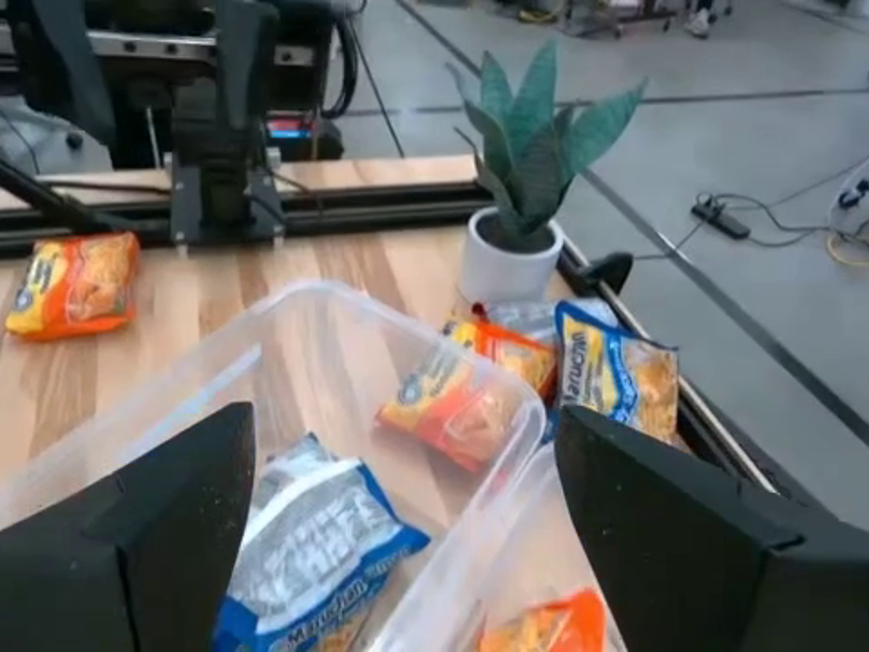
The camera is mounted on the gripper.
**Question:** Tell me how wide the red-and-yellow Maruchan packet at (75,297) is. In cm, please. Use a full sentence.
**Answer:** The span of the red-and-yellow Maruchan packet at (75,297) from edge to edge is 10 cm.

